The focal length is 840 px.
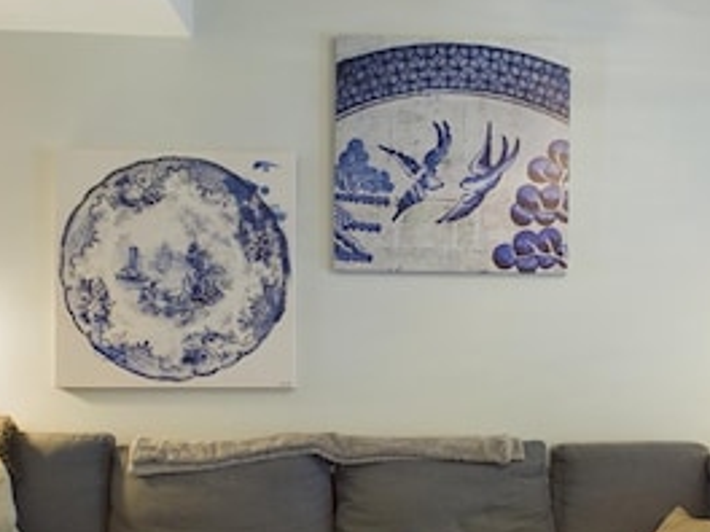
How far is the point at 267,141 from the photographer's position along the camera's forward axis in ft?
11.0

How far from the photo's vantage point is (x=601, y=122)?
329cm

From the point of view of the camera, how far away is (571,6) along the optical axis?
3324 mm

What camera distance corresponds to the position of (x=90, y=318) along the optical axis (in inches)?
130

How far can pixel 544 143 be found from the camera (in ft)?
10.7

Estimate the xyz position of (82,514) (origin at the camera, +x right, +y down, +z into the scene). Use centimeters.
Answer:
(-93, 87, 295)

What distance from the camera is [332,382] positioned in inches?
128

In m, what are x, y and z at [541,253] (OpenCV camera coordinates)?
(0.73, -0.04, 3.23)

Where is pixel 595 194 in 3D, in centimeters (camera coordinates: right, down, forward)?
(95, -27, 326)

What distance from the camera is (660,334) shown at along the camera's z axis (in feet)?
10.5

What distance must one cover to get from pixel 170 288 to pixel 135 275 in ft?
0.46

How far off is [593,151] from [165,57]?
168 centimetres

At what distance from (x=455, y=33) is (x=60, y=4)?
142cm

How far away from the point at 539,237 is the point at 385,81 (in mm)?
833

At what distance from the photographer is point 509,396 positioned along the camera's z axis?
322 cm

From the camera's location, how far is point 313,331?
328 centimetres

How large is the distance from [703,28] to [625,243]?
2.92 feet

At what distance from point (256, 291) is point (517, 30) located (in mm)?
1418
